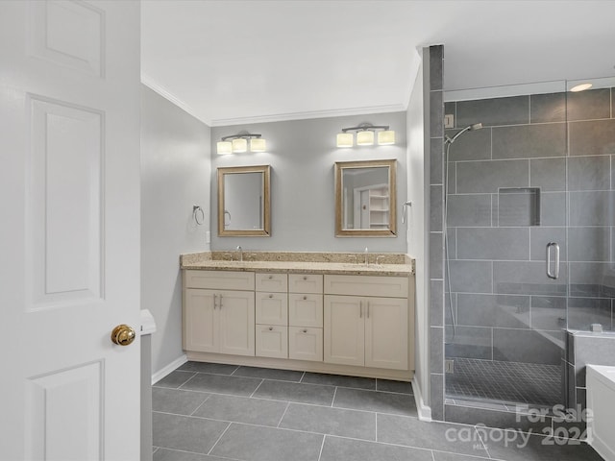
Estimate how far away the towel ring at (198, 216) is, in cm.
324.8
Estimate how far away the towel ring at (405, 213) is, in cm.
303.9
